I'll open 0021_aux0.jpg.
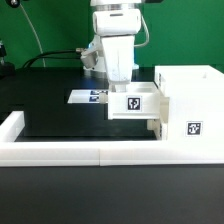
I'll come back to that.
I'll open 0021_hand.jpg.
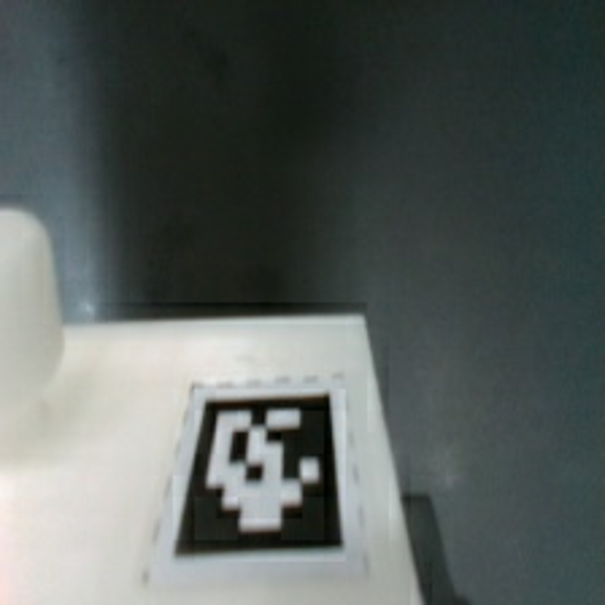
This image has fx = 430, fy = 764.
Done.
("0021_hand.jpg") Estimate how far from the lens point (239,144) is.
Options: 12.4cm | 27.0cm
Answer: 12.4cm
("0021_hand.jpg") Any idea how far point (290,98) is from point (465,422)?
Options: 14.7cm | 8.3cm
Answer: 8.3cm
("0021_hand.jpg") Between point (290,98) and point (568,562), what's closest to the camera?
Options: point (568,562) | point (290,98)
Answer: point (290,98)
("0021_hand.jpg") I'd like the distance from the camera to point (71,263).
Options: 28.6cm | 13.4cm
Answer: 13.4cm
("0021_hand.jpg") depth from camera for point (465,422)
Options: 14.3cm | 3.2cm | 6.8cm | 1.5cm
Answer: 14.3cm
